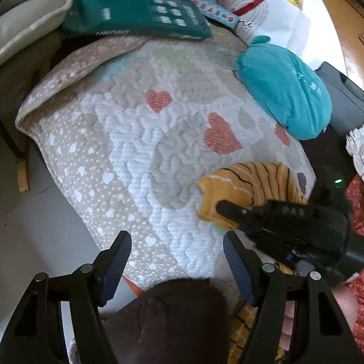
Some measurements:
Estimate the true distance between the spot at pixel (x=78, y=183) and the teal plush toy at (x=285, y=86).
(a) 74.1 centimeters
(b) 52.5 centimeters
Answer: b
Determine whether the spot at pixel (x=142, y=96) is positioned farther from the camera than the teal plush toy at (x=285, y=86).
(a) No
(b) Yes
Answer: a
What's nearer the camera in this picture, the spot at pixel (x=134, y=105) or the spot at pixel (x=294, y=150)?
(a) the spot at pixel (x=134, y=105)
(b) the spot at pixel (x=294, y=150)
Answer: a
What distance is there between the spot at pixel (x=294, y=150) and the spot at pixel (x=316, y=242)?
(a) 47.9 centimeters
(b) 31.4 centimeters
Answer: a
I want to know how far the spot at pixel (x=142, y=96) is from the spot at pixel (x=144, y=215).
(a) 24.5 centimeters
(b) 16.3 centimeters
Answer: b
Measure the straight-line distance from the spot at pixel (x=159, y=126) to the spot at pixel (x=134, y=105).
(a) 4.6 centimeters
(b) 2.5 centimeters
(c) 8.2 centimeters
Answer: a
